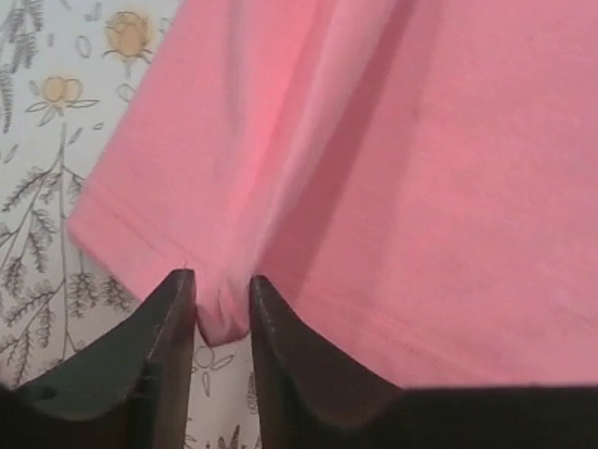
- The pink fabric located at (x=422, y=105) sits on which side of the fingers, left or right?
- That's right.
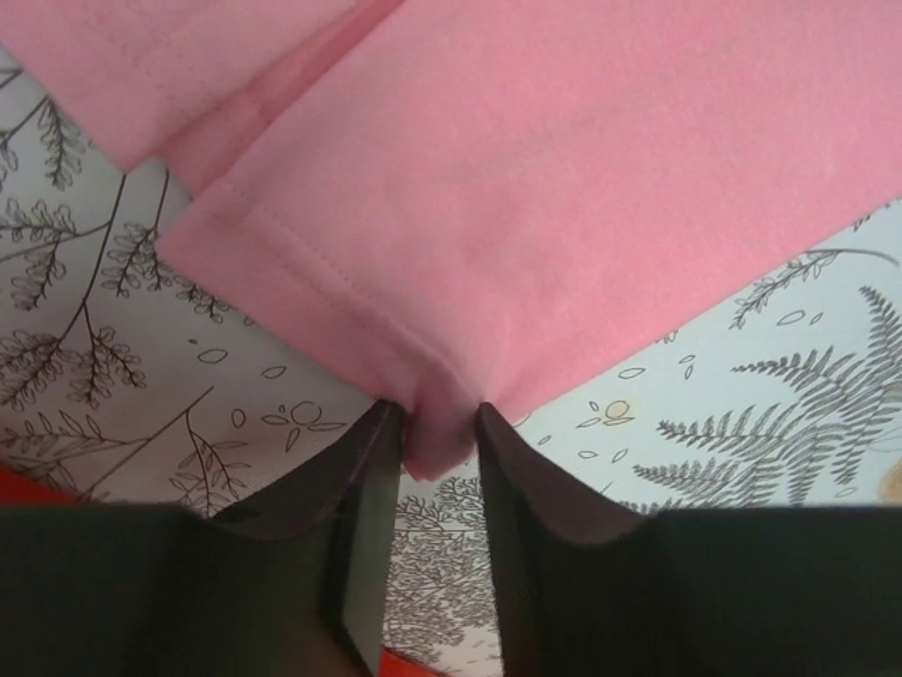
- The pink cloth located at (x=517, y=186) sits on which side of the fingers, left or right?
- That's right.
